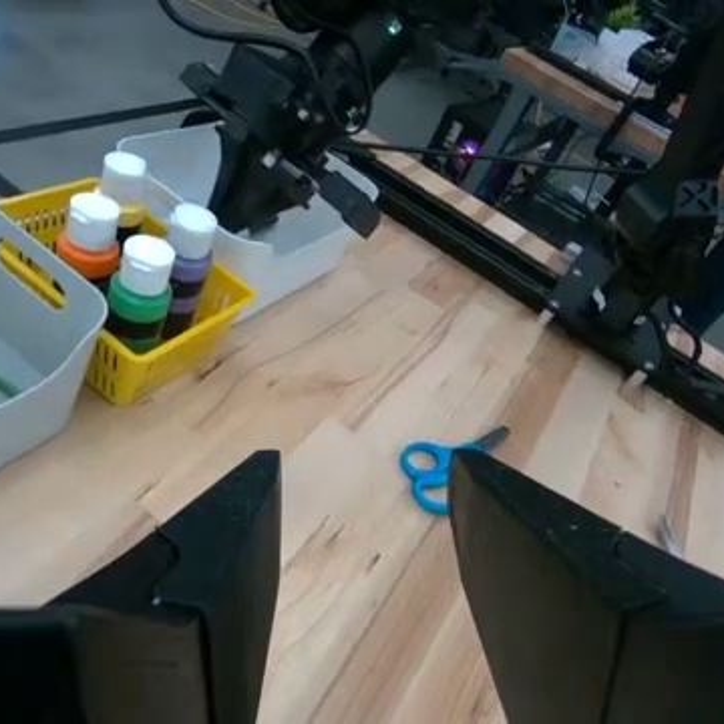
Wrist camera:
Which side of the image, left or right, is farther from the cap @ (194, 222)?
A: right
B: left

A

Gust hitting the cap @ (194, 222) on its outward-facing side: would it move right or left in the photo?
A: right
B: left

A

